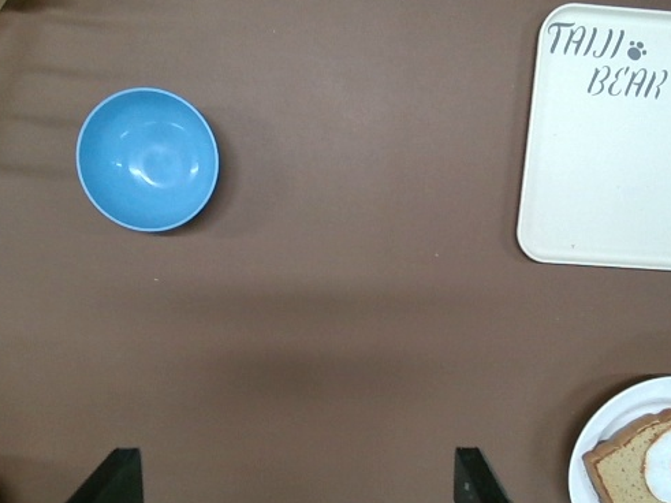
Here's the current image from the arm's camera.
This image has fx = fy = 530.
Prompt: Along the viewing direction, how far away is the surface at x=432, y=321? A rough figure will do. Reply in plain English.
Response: The depth of the surface at x=432, y=321 is 0.58m.

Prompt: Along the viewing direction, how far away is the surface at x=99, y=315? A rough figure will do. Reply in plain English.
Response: The depth of the surface at x=99, y=315 is 0.57m.

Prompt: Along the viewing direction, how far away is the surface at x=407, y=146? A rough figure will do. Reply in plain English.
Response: The depth of the surface at x=407, y=146 is 0.56m.

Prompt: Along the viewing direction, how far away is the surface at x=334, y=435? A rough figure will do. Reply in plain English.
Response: The depth of the surface at x=334, y=435 is 0.60m.

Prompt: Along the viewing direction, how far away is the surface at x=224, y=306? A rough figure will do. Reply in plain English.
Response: The depth of the surface at x=224, y=306 is 0.58m.

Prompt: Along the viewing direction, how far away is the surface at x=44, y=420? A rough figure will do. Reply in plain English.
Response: The depth of the surface at x=44, y=420 is 0.59m.

